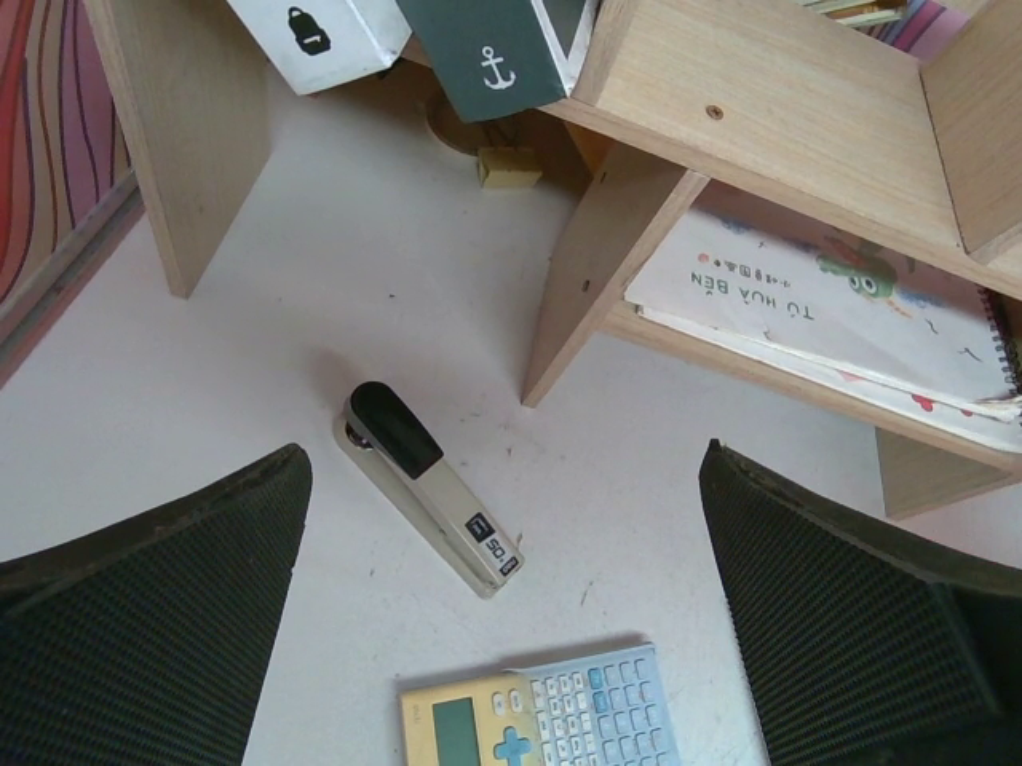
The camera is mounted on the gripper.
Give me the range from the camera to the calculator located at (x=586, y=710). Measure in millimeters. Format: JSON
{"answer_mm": 365}
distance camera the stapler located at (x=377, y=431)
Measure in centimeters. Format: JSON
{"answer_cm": 36.5}
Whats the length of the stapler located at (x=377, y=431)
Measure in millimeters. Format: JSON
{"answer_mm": 142}
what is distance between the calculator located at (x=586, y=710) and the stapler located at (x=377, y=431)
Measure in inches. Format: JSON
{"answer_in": 8.0}
